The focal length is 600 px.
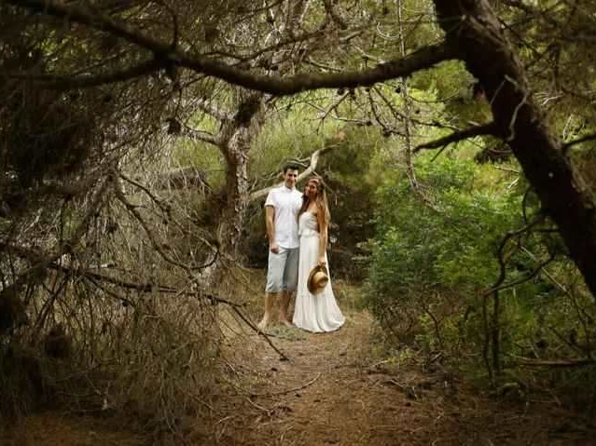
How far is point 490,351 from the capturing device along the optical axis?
4.20m

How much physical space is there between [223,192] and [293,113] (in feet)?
6.16

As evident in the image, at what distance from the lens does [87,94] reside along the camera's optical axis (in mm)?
3387

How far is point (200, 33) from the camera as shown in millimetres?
3506

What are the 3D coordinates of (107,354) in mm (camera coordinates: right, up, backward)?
(-1275, -881, -3986)

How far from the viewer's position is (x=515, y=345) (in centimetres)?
388

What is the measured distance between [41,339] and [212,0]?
7.68 ft

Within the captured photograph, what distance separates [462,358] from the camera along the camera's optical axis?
4.47m

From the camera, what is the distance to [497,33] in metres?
2.46

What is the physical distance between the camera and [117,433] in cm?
367

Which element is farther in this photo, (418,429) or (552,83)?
(418,429)

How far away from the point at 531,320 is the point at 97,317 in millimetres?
2766

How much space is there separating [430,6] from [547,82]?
2.62 m

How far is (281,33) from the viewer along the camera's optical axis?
459cm

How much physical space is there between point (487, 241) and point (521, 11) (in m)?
1.56

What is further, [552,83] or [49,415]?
[49,415]

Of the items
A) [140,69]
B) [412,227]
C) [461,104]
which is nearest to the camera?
[140,69]

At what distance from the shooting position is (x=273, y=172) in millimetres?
10189

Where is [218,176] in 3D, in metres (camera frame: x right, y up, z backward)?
(-1.30, 0.77, -9.79)

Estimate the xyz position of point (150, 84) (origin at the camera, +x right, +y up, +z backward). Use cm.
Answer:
(-91, 86, -367)

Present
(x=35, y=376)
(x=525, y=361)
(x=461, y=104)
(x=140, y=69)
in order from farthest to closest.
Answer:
(x=461, y=104)
(x=35, y=376)
(x=525, y=361)
(x=140, y=69)

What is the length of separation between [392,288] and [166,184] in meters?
2.46

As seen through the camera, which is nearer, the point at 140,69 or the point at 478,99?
the point at 140,69
